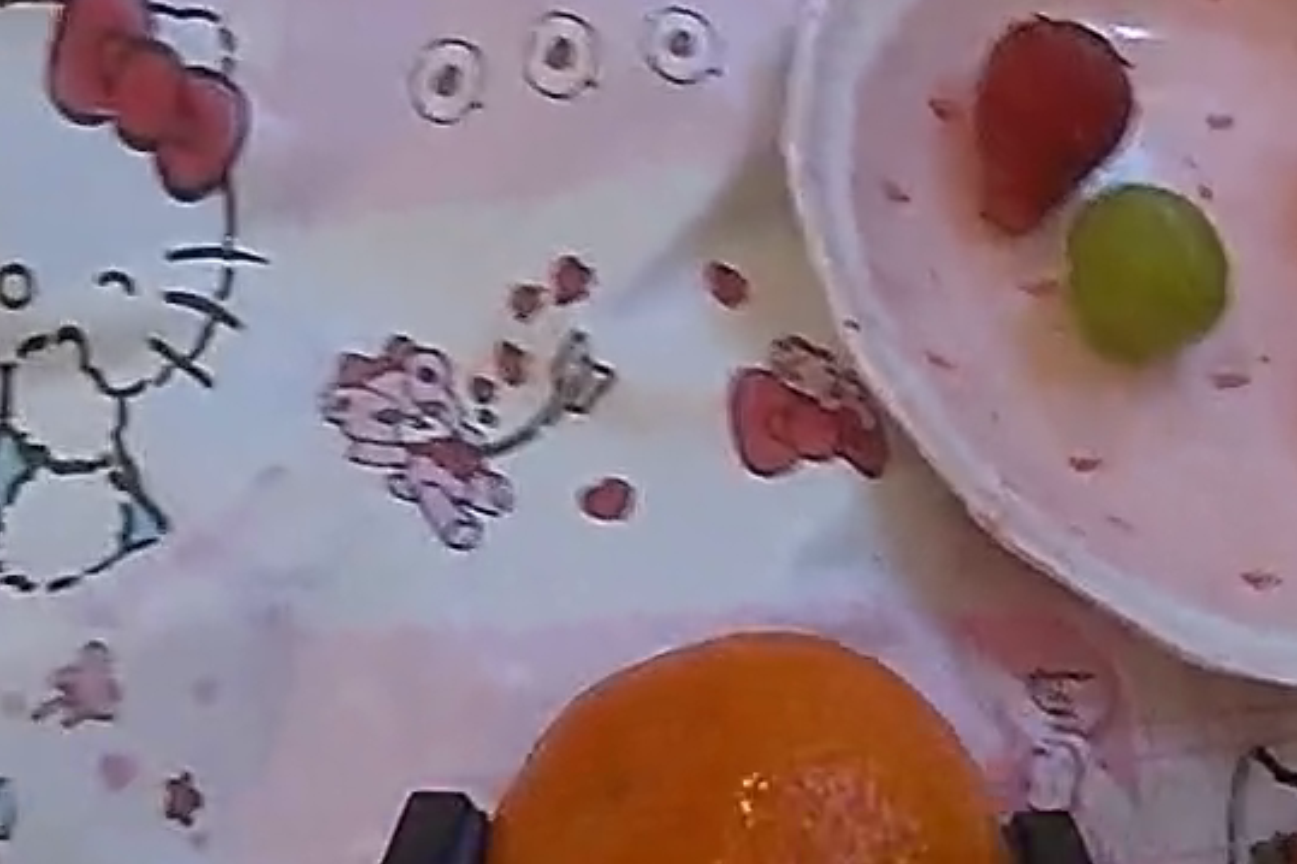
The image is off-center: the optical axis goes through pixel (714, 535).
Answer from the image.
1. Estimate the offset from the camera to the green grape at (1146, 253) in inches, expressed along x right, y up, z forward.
(3.0, 1.6, 10.5)
